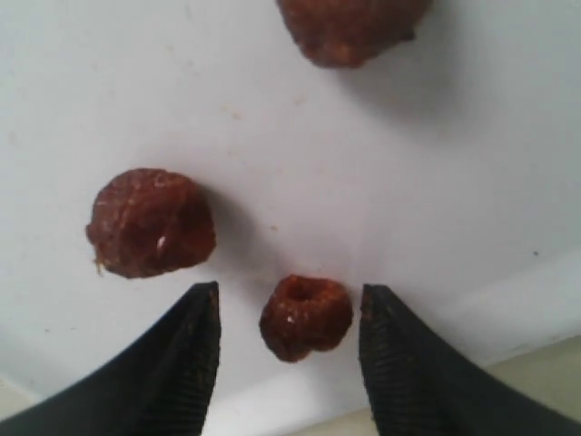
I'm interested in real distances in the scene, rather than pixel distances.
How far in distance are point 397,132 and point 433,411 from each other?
0.056 metres

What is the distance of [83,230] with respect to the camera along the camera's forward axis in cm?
13.0

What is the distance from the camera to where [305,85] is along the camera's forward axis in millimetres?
96

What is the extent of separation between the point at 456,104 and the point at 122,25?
7.2 cm

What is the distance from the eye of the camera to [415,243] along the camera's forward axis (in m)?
0.117

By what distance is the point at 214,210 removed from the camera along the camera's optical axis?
0.389 ft

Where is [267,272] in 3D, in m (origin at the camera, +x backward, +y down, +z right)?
(-0.129, 0.022, -0.006)

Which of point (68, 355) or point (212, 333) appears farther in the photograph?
point (68, 355)

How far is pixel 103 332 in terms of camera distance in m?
0.157

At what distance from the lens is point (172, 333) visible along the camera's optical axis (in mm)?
88

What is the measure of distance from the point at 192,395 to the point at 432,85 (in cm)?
8.1

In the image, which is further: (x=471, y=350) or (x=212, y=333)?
(x=471, y=350)

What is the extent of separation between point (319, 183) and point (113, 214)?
0.047 m

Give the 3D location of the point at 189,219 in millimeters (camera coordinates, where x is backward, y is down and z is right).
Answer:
(-103, 5, -23)

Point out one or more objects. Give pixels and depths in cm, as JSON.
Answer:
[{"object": "tray", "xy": [454, 163], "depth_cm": 10.2}]

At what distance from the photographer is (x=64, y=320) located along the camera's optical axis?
156 mm

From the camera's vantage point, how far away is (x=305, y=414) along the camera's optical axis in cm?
16.1

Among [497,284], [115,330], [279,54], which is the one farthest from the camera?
[115,330]
